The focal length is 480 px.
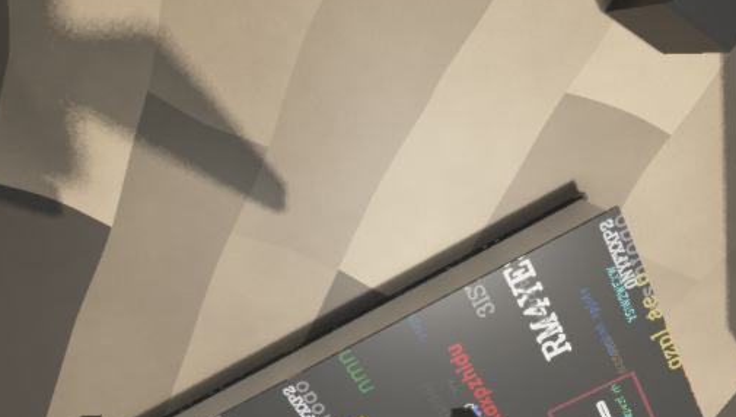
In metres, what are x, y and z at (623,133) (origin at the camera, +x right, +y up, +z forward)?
(0.080, 0.024, 0.175)

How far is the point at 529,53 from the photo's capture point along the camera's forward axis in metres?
0.160

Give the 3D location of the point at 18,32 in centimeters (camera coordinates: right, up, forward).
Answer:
(-10.4, 5.3, 12.5)

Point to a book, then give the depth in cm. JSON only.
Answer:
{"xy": [391, 385], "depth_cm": 16.7}

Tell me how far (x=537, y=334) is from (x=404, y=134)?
80 millimetres

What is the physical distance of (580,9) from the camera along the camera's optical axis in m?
0.160

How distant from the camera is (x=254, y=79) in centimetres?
14.4

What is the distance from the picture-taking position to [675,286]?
19.7cm

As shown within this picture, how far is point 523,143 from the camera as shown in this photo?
0.169 metres

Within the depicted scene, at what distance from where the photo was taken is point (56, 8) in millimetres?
126

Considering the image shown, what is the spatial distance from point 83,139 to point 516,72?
13.8cm

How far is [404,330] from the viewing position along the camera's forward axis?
0.161 meters

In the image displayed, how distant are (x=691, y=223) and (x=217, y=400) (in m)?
0.179

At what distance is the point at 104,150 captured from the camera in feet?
0.459
